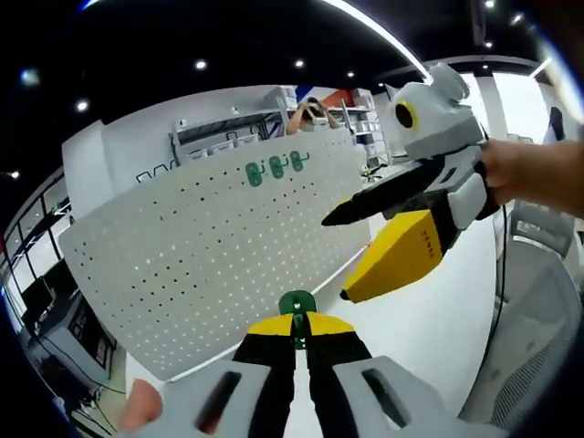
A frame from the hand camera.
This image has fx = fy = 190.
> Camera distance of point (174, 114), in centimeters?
200.2 centimeters.
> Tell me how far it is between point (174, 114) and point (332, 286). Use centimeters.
292.7 centimeters.
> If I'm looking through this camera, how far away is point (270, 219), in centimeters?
37.0 centimeters.
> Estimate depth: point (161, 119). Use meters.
1.898 meters.
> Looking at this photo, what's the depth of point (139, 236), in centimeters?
22.6 centimeters.
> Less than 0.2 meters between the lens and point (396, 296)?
No.
